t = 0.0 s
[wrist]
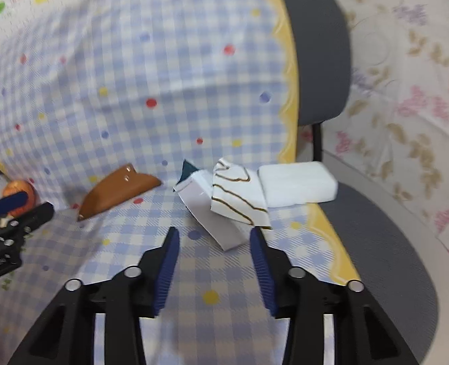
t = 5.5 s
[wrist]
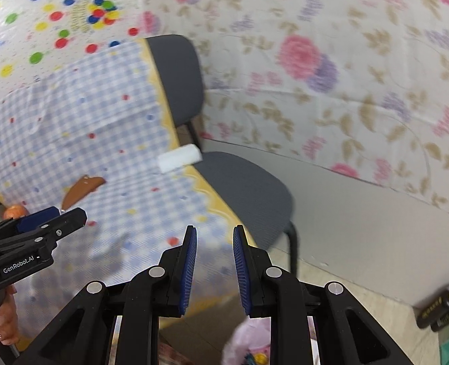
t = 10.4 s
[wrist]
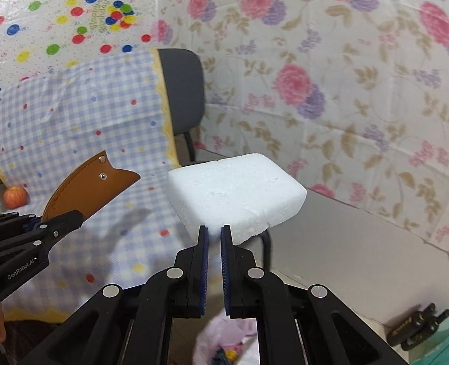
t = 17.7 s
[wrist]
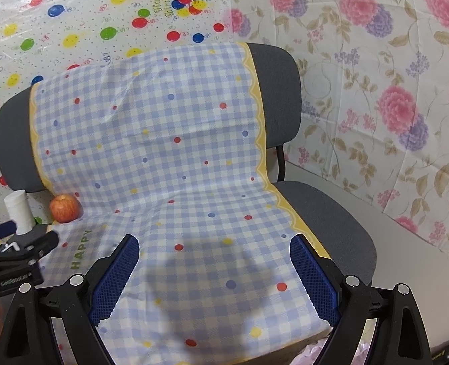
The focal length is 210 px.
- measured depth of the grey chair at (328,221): 14.2 inches
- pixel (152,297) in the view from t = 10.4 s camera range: 2.3 inches
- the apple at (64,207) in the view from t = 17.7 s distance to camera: 14.9 inches
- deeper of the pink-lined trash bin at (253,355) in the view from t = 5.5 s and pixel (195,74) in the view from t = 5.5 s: pixel (195,74) in the view from t = 5.5 s
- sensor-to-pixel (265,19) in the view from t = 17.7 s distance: 20.7 inches
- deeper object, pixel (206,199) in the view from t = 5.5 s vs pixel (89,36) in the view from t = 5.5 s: pixel (89,36) in the view from t = 5.5 s
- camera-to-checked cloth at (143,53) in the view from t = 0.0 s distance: 8.8 inches
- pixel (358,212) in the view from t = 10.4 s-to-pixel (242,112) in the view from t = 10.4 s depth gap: 5.9 inches
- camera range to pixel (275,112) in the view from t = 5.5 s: 20.3 inches
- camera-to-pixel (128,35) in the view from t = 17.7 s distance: 18.5 inches
